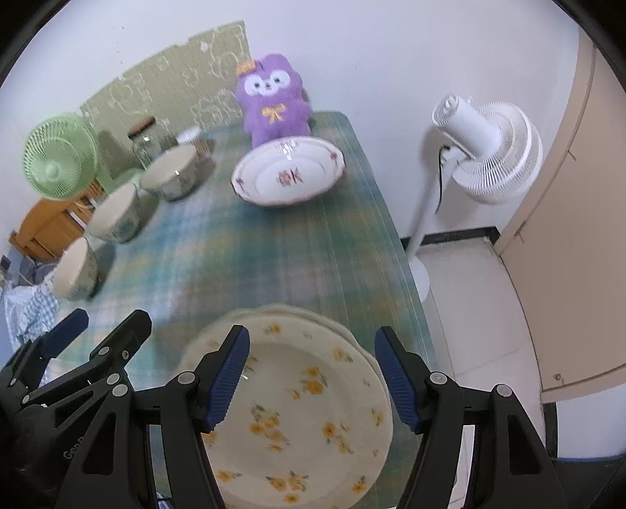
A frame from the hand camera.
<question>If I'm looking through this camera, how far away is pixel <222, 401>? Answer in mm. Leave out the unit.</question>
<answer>75</answer>
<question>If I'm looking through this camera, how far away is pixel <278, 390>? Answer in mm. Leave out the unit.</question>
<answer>194</answer>
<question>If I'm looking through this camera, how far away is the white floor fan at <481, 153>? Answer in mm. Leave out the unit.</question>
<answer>401</answer>
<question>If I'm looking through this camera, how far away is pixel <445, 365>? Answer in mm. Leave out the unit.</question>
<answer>814</answer>
